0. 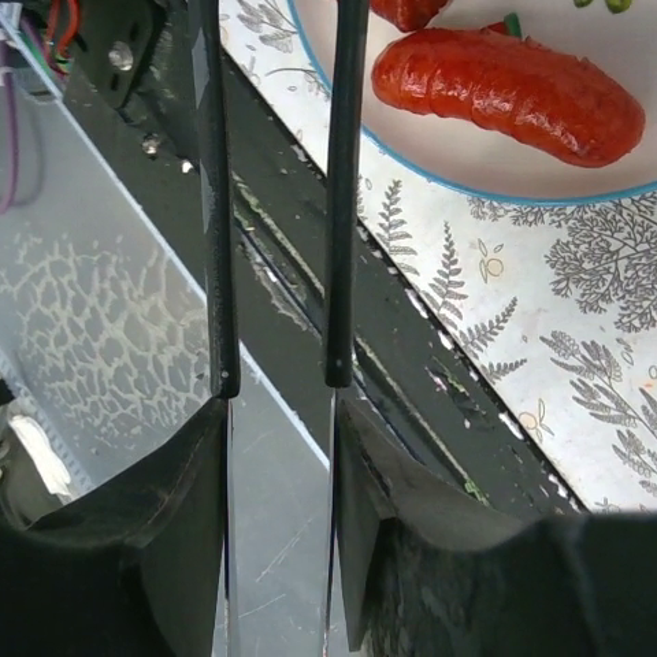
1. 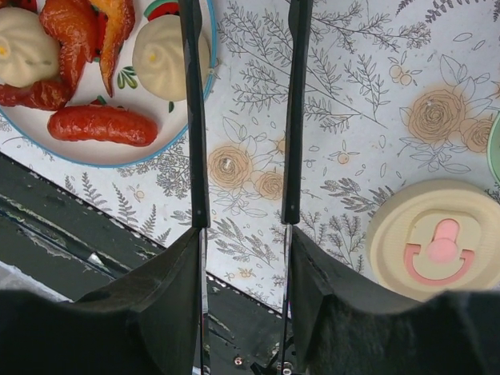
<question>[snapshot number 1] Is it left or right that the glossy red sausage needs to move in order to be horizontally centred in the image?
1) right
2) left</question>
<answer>1</answer>
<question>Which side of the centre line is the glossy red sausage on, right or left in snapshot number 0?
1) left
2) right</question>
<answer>2</answer>
